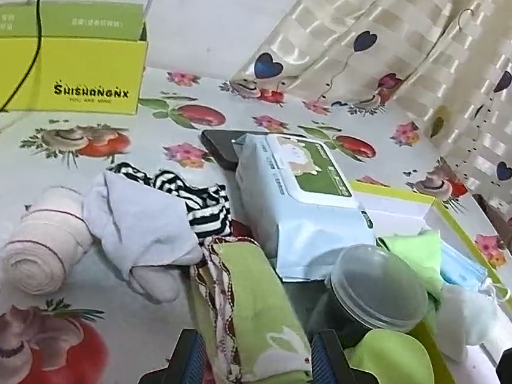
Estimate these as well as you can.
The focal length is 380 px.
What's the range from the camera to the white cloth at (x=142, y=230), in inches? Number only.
8.4
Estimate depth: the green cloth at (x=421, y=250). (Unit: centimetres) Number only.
31.9
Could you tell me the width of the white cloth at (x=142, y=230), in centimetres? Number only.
5.6
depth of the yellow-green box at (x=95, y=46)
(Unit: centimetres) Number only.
35.5
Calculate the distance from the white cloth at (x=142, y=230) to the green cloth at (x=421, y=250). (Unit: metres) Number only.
0.243
